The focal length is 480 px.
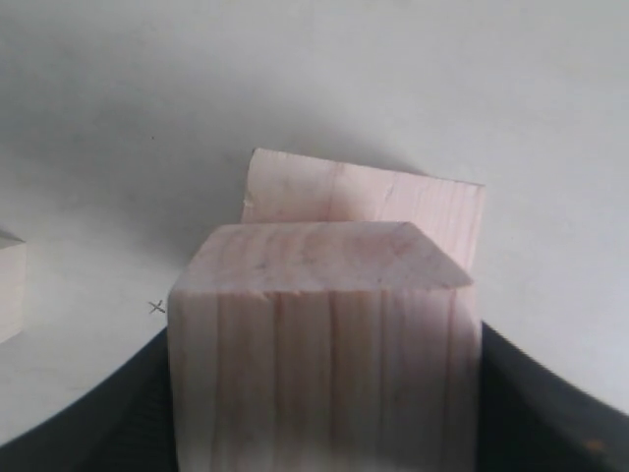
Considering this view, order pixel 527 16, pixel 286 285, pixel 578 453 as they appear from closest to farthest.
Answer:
pixel 578 453
pixel 286 285
pixel 527 16

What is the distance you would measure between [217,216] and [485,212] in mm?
131

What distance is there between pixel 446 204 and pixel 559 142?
108mm

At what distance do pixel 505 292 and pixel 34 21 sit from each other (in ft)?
0.859

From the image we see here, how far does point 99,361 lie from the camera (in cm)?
25.1

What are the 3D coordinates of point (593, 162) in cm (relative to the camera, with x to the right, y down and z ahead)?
(13.2, -2.6, 23.1)

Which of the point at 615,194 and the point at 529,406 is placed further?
the point at 615,194

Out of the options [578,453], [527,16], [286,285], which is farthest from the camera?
[527,16]

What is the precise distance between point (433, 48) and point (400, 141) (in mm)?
45

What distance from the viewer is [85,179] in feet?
0.789

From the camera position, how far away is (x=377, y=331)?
9.0cm

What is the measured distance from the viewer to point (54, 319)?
249 mm

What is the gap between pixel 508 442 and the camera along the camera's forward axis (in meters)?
0.081

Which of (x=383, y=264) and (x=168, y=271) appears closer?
(x=383, y=264)

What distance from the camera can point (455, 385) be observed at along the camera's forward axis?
0.300 feet

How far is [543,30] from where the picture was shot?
22.5cm

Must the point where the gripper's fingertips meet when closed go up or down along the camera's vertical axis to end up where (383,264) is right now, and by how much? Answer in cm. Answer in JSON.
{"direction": "up", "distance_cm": 2.4}

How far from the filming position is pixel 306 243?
0.125 metres

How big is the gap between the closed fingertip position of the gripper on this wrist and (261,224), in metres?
0.045

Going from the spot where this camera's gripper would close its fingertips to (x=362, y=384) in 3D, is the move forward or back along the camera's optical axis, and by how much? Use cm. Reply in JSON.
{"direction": "back", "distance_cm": 3.1}

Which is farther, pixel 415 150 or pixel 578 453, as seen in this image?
pixel 415 150

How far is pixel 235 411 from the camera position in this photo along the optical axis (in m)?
0.091

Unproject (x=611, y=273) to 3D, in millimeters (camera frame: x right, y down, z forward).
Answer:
(144, 27, 236)

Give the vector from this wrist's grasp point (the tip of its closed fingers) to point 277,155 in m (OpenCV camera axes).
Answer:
(-0.013, -0.054, 0.036)

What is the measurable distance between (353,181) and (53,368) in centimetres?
19.7

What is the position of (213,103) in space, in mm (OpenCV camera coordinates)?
(-48, -55, 234)

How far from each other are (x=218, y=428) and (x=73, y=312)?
189mm
